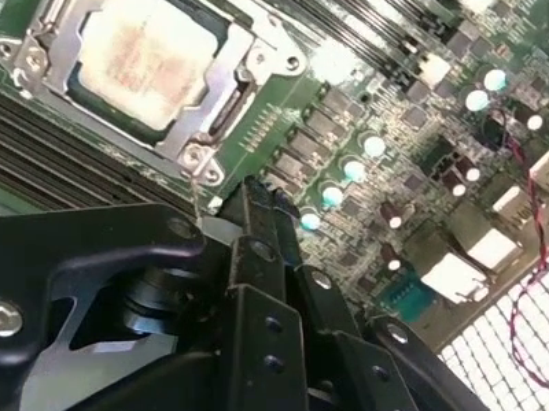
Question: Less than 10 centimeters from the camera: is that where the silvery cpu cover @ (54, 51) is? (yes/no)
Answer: No

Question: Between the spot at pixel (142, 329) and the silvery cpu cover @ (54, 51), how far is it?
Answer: 13.4 centimeters

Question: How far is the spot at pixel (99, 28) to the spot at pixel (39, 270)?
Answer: 13.9 centimeters

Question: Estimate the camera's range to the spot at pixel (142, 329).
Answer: 10.4 centimeters

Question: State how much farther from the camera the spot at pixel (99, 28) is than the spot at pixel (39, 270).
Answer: 11.6 centimeters

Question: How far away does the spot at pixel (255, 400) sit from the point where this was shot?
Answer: 7.2 centimeters

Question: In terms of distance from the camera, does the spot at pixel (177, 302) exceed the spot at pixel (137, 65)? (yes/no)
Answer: No

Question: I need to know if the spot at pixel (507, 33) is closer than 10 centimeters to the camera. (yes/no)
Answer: No

